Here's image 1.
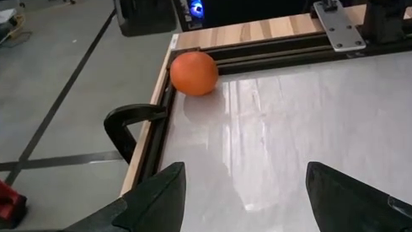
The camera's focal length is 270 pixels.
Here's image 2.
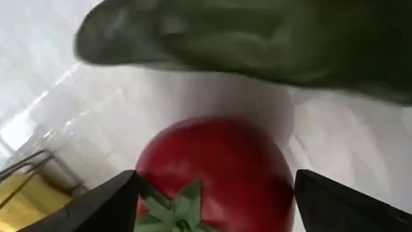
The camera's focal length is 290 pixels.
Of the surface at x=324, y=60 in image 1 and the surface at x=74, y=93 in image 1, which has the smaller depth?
the surface at x=324, y=60 in image 1
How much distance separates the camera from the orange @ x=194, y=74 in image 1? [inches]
roughly 16.9 in
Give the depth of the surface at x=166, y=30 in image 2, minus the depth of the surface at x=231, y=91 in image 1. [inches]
-14.4 in
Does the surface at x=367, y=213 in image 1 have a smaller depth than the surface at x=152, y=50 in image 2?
yes
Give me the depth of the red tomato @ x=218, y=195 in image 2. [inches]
roughly 3.6 in
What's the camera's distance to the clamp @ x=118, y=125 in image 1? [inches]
roughly 16.9 in
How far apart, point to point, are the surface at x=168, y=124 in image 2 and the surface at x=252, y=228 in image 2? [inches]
roughly 3.2 in
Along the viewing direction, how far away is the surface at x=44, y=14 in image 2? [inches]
roughly 5.7 in
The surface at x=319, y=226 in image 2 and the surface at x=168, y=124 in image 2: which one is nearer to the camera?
the surface at x=319, y=226 in image 2
